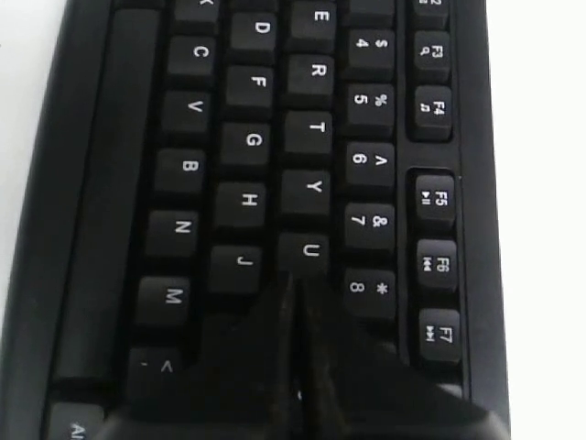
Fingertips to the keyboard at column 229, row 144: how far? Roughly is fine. 6 centimeters
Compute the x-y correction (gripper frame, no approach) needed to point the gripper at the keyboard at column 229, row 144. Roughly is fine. 2 centimeters to the left, 4 centimeters up
